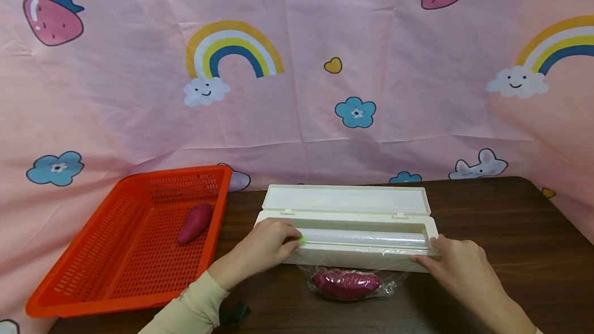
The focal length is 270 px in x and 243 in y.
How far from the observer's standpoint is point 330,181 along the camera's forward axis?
0.706m

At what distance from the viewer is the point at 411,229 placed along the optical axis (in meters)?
0.490

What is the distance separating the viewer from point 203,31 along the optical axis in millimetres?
490

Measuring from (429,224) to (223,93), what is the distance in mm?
495

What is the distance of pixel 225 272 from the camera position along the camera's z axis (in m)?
0.380

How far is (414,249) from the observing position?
0.449 meters

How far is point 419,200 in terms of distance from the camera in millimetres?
523

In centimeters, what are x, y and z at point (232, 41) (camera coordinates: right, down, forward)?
(-11.5, -25.2, 49.5)

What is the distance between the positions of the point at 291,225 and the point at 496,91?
1.622 ft

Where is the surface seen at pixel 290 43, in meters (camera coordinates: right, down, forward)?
(-0.011, -0.241, 0.476)

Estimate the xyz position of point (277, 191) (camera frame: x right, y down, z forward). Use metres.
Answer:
(-0.042, 0.060, 0.596)

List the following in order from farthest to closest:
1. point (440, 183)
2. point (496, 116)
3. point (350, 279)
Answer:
point (440, 183) > point (496, 116) > point (350, 279)

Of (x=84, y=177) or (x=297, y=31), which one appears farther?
(x=84, y=177)

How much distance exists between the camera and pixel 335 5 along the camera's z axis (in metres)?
0.439

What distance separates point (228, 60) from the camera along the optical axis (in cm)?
52.2

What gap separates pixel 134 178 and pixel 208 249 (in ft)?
1.116

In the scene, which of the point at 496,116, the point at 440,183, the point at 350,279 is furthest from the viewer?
the point at 440,183

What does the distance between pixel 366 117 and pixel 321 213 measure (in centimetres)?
23.9

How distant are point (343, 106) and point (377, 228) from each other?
27.7 cm

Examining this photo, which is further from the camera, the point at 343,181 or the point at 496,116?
the point at 343,181

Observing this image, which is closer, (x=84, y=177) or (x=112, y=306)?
(x=112, y=306)

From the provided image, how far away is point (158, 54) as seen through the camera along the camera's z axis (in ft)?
1.662

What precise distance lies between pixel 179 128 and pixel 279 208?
308 millimetres
